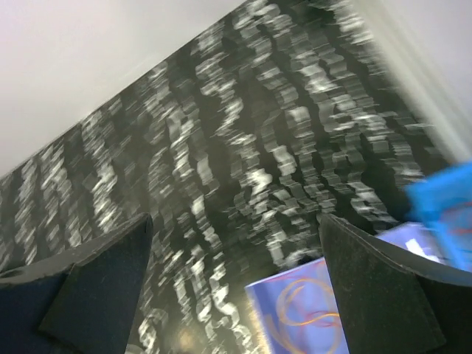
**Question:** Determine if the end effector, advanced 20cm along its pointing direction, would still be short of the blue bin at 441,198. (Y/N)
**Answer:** N.

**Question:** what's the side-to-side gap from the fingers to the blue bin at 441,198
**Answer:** 0.234m to the right.

